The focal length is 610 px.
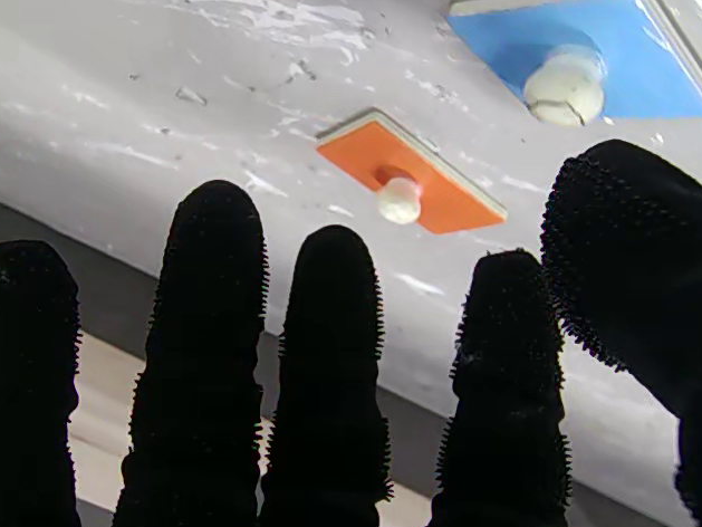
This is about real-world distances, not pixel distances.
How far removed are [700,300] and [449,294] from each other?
0.656ft

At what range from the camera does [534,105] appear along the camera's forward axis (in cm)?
11.8

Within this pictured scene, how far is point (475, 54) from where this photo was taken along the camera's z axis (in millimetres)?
130

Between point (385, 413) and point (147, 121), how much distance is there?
35.7cm

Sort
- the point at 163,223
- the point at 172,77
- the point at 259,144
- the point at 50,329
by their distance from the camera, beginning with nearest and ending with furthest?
the point at 50,329 < the point at 172,77 < the point at 259,144 < the point at 163,223

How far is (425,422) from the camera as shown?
0.53 metres

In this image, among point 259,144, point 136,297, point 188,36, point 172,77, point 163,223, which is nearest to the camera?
point 188,36

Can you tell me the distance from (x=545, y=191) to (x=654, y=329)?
0.349ft

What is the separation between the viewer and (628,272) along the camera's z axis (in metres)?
0.07

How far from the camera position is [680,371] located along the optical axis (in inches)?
2.57

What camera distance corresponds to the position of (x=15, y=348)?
0.09 m

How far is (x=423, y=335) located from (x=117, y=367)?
0.22 metres

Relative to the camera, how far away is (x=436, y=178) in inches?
6.91

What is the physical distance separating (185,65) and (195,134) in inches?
1.58

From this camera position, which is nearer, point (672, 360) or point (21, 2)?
point (672, 360)

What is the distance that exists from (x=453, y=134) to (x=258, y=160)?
0.254 feet

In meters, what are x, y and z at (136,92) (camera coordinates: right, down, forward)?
(-0.071, -0.056, 0.194)

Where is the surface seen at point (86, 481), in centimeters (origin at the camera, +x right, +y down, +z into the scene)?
(-17.9, 14.7, 39.8)

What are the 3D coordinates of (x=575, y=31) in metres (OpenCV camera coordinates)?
(0.040, -0.042, 0.113)

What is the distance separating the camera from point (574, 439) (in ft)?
1.42

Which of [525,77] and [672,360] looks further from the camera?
[525,77]

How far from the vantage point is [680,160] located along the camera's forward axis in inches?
5.55

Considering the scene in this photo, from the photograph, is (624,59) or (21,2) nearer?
(624,59)
